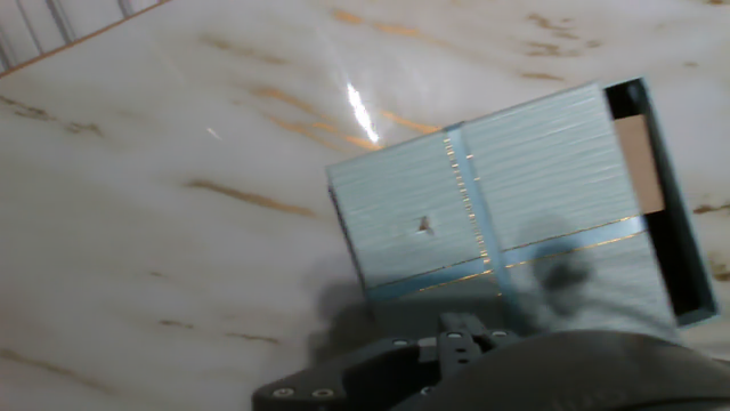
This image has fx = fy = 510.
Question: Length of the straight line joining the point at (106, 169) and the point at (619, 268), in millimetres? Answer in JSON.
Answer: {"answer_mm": 326}

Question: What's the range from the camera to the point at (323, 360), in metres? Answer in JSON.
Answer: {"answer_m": 0.360}

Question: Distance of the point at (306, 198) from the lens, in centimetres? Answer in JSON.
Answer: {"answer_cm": 35.8}

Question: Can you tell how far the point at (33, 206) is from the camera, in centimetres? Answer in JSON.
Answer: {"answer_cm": 35.5}

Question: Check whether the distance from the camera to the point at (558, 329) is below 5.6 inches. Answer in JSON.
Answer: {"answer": false}

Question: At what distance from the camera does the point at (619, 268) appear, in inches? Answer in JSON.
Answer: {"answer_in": 10.3}

